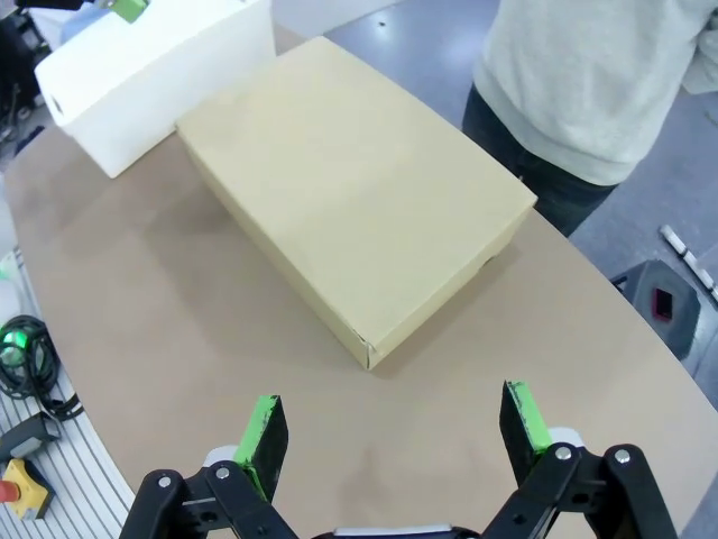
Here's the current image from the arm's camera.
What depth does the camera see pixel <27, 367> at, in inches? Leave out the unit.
19.9
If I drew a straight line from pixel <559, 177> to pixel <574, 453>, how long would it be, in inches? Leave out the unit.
24.5
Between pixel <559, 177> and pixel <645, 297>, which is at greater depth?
pixel <645, 297>
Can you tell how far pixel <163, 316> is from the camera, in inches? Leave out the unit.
17.7
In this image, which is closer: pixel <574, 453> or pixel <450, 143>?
pixel <574, 453>
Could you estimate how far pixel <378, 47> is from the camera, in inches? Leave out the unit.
78.9
